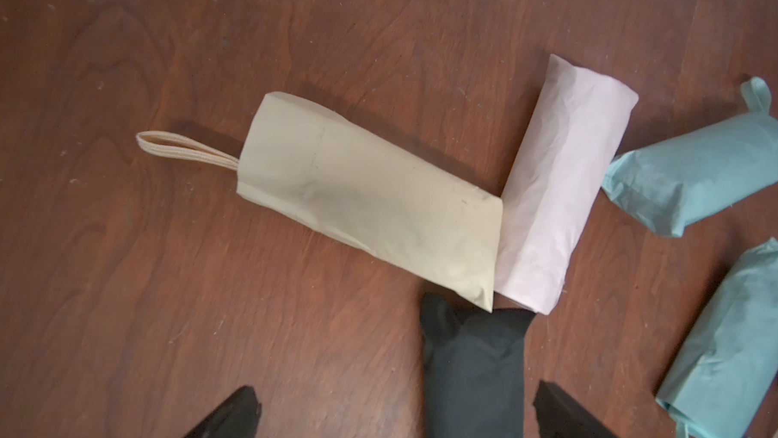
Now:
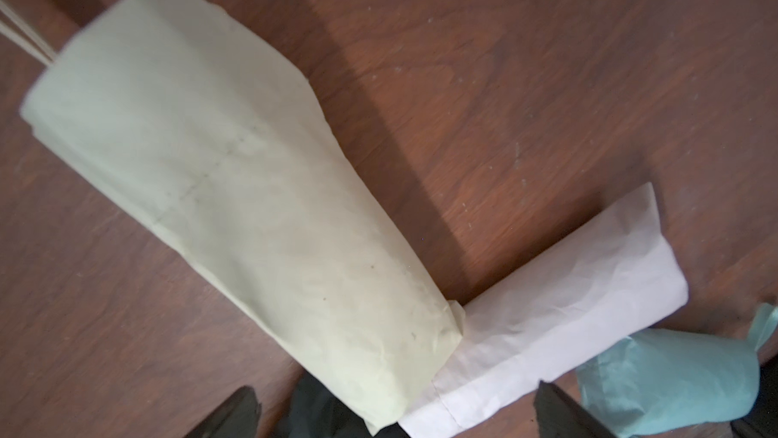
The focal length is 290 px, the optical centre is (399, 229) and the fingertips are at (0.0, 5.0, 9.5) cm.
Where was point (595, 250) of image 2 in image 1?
[546, 105]
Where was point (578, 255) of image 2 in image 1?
[540, 115]
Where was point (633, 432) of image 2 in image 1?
[692, 216]
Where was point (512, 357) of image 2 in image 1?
[544, 194]
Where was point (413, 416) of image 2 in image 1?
[509, 283]
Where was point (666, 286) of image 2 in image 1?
[605, 87]
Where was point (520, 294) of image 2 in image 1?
[523, 162]
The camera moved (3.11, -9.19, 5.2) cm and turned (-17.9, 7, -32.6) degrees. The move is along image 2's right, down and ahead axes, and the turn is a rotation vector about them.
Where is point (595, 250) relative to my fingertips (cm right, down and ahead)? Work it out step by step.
Match in image 1: (546, 105)
Lens distortion: small, but non-square pixels can throw off triangulation
Depth ≈ 14.6 cm
Right of the camera = (x - centre x) * depth / focal length = (595 - 399) * 14.6 / 290 = 9.9 cm
Down from the camera = (y - centre y) * depth / focal length = (250 - 229) * 14.6 / 290 = 1.1 cm
Offset = (right, down, depth) - fingertips = (9.9, 1.1, 14.6) - (0.0, 5.0, 9.5) = (9.9, -3.9, 5.1) cm
Between the fingers? no
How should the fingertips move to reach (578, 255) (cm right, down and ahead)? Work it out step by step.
Match in image 1: (540, 115)
Lens distortion: small
Without the rotation = (540, 115) rotated by (17.9, -7, 32.6) degrees = (582, 109)
Parallax in y = 109 - 255 = -146 px
Pixels from centre = 109 - 229 = -120 px
Depth = (focal length * move down - pixels from centre * move ahead) / parallax = (290 * (-9.19) - (-120) * 5.2) / (-146) = (-2665.1 - (-624)) / (-146) = -2041.1 / (-146) = 14.0 cm
Right of the camera ≈ 8.7 cm
Down from the camera ≈ 1.1 cm
Offset = (right, down, depth) - fingertips = (8.7, 1.1, 14.0) - (0.0, 5.0, 9.5) = (8.7, -3.9, 4.5) cm
Between the fingers? no
